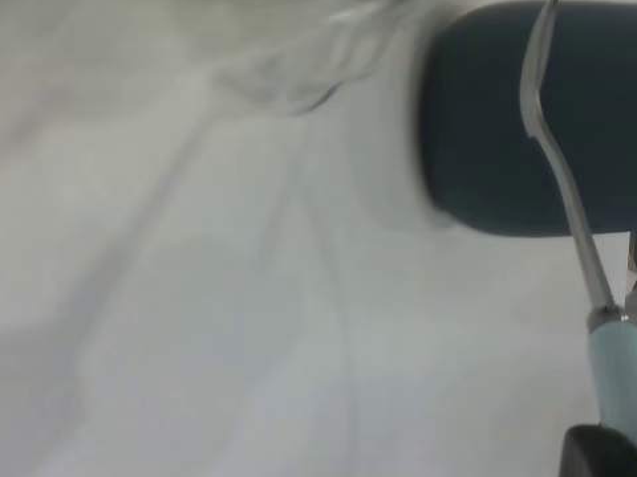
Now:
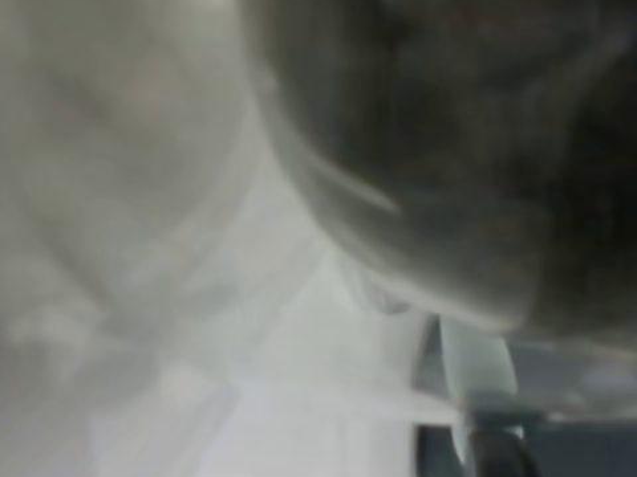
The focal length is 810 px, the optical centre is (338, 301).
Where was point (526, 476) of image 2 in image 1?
on the gripper
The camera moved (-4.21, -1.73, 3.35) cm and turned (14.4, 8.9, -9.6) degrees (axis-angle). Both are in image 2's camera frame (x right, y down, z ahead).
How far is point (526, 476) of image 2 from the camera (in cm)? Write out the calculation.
In image 1: it moves with the camera, so can't triangulate
Estimated depth ≈ 10.6 cm
